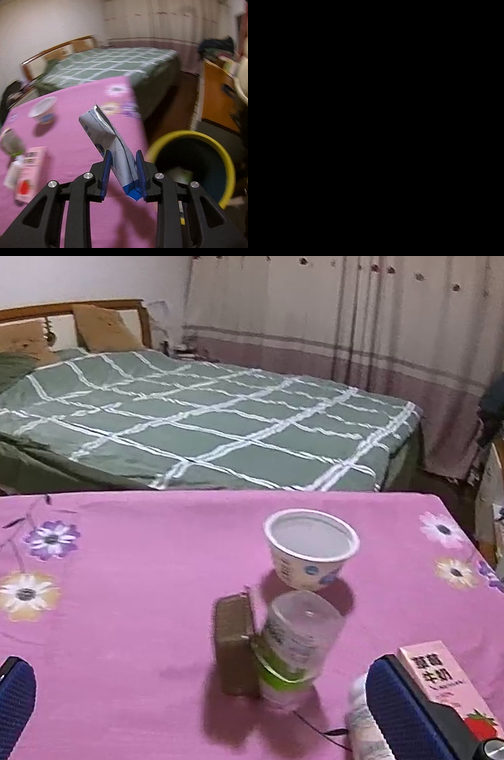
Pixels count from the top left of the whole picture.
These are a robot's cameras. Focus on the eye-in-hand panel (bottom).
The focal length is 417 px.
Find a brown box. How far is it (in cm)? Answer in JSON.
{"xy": [235, 655], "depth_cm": 26.5}
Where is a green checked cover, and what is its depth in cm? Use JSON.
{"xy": [186, 422], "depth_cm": 146.4}
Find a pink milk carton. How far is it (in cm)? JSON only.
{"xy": [447, 689], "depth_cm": 25.0}
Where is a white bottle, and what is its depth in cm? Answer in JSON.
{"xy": [369, 736], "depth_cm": 23.0}
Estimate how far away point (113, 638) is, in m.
0.344
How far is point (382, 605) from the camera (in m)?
0.388
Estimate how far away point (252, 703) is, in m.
0.294
